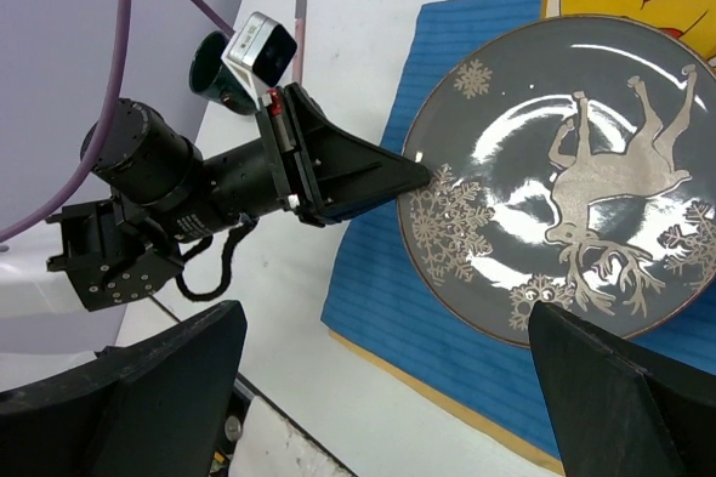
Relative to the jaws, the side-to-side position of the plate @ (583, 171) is 4.8 inches to the right.
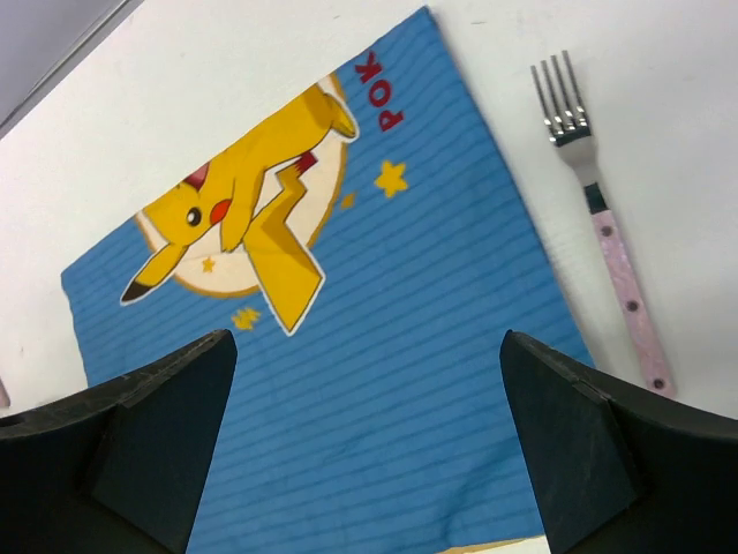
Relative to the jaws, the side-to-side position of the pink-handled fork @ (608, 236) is 5.7 inches to the right.
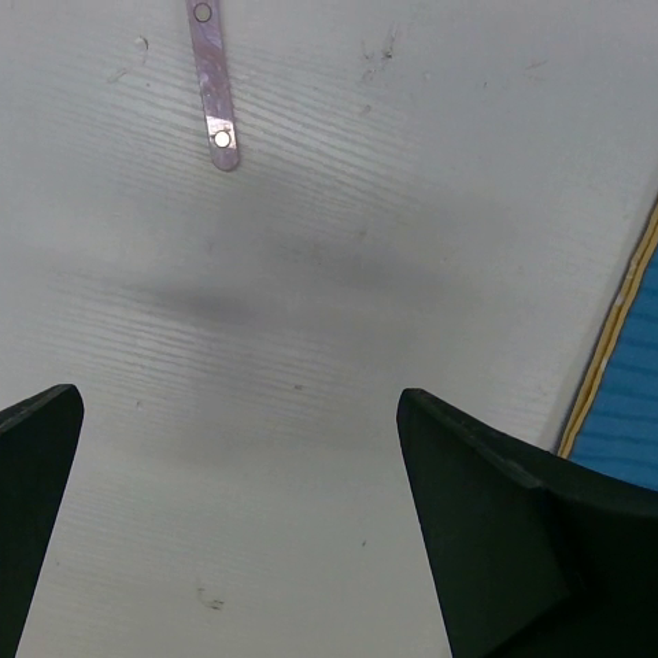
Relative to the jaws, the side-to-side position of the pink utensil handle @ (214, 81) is 0.5 inches to the left.
